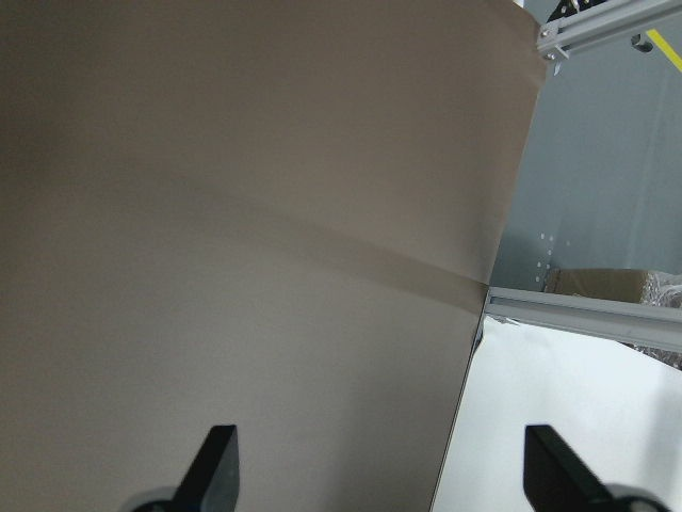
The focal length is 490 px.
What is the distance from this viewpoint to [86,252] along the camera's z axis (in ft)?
0.966

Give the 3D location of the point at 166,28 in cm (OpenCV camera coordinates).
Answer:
(-11.7, -15.0, 32.7)

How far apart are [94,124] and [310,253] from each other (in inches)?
6.49

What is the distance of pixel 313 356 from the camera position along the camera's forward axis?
1.196 ft

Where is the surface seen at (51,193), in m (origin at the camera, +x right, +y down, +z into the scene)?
(-0.170, -0.035, 0.287)

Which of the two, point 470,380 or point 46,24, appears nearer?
point 46,24

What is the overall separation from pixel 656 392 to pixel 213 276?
0.588 m

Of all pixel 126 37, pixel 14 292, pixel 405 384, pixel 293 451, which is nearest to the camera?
pixel 14 292

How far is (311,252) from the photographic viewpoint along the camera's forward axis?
369mm

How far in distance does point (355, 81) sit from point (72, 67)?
0.201 metres

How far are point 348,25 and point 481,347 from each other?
29.9cm

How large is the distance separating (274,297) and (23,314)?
151 millimetres

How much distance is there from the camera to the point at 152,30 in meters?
0.322

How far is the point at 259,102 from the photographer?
35.6cm

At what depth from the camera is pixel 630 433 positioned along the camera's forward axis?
0.587 metres

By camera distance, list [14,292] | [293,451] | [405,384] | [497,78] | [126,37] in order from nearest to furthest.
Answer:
[14,292], [126,37], [293,451], [405,384], [497,78]

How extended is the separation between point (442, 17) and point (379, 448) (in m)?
0.373

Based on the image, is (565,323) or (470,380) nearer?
(565,323)

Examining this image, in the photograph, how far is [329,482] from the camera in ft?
1.202

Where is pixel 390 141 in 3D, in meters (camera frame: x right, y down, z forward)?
(0.040, -0.094, 0.410)

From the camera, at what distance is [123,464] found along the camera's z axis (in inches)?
11.73

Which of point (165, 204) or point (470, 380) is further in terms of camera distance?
point (470, 380)

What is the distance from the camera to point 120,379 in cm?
30.0
